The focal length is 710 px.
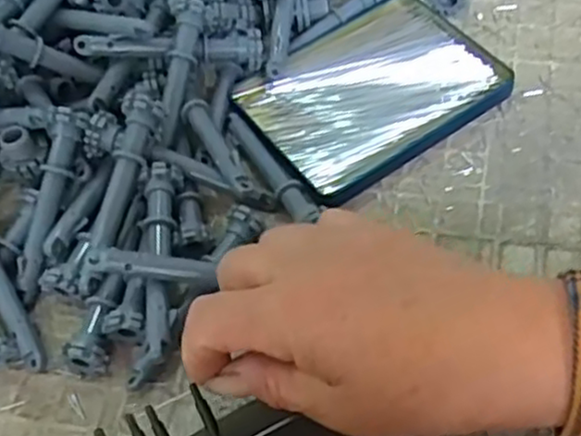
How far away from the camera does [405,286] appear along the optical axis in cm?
22.7

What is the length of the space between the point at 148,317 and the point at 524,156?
0.201m

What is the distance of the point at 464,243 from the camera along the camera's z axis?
1.091 feet

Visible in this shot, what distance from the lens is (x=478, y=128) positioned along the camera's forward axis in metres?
0.369

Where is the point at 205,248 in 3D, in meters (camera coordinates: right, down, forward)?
(-0.039, 0.014, 0.335)

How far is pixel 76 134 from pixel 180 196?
5.7 centimetres

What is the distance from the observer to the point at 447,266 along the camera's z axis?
0.239 metres

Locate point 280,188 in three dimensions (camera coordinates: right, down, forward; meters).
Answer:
(-0.005, -0.014, 0.347)

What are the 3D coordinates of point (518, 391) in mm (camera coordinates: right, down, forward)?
(70, 53, 211)

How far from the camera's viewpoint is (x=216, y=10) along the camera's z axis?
40.7 cm

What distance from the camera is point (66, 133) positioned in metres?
0.348

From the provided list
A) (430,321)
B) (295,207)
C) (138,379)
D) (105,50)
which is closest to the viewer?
(430,321)

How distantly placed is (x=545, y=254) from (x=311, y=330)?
152mm

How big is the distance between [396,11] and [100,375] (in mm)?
263

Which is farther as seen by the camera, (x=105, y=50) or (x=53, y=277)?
(x=105, y=50)

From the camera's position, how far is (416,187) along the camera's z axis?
354 mm

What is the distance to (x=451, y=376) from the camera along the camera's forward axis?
8.42 inches

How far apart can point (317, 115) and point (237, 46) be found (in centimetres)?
5.7

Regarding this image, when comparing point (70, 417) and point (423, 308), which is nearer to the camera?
point (423, 308)

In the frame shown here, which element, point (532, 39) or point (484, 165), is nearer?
point (484, 165)

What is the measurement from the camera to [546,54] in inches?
15.58

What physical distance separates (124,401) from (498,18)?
297 millimetres

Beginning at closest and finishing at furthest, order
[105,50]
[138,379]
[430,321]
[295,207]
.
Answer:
[430,321], [138,379], [295,207], [105,50]
